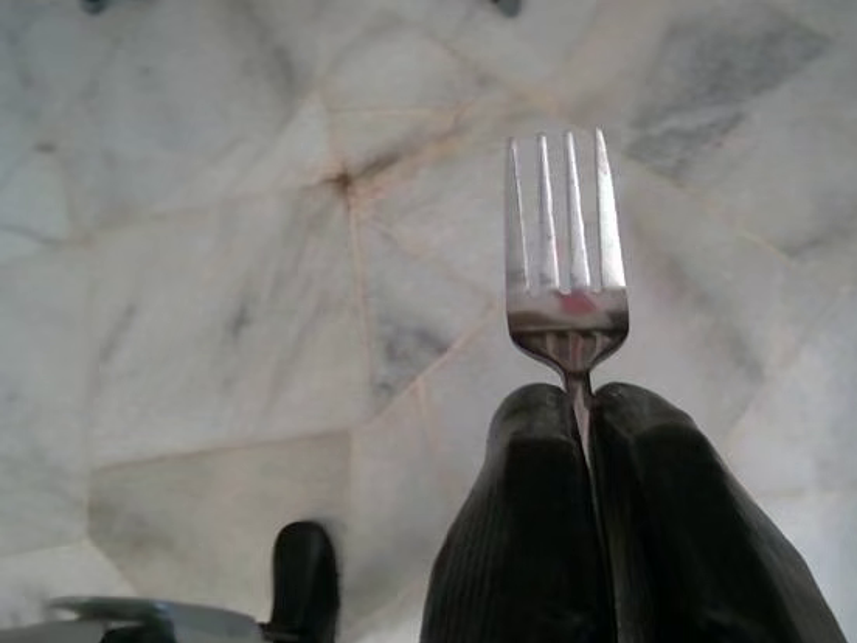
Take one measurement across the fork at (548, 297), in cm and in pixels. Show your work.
True size ≈ 2.3 cm
Endpoints: (506, 299), (625, 296)
Size in the image = √((625 - 506)² + (299 - 296)²) = 119 px
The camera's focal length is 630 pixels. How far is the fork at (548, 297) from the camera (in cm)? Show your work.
Distance = focal length · true size / size in the image = 630 · 2.3 / 119 = 12.2 cm
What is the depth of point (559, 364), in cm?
11.6
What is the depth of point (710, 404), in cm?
66.3
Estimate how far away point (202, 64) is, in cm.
89.7
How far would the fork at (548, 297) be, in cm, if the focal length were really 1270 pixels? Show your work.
Distance = focal length · true size / size in the image = 1270 · 2.3 / 119 = 24.5 cm
